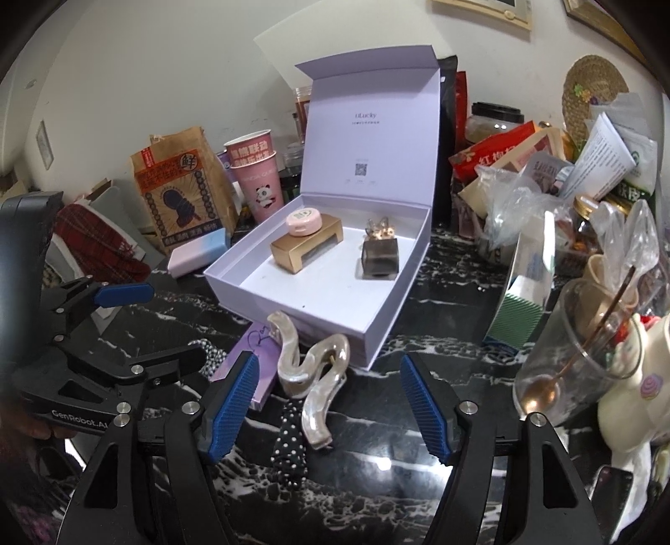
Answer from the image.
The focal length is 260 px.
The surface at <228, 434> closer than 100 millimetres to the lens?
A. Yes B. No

A. Yes

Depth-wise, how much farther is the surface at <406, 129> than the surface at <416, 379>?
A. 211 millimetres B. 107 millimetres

A. 211 millimetres

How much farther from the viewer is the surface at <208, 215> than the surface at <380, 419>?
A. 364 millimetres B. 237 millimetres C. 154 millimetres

B. 237 millimetres

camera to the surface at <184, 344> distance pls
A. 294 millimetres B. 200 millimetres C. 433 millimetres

A. 294 millimetres

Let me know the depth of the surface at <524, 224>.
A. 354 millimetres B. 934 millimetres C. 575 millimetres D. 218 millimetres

D. 218 millimetres

